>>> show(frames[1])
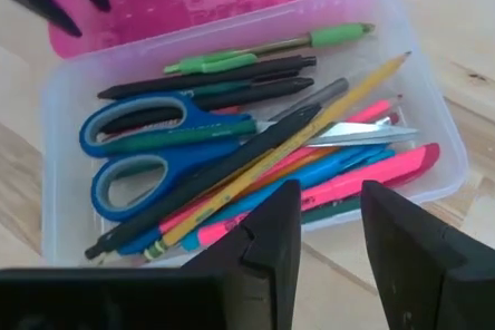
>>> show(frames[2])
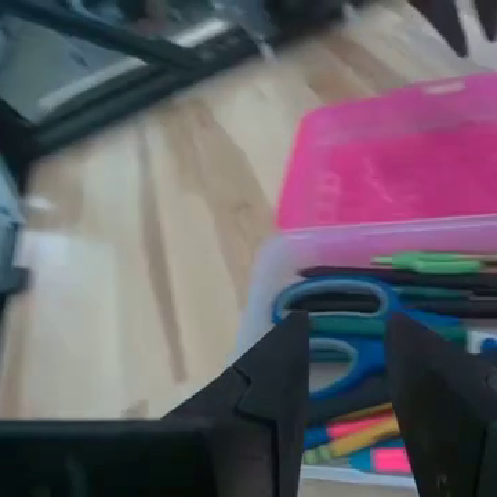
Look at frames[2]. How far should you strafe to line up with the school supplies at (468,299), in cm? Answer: 7.6 centimetres to the right.
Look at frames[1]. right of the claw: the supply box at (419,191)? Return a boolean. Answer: True
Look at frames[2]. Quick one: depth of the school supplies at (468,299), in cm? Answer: Approximately 23.6 centimetres.
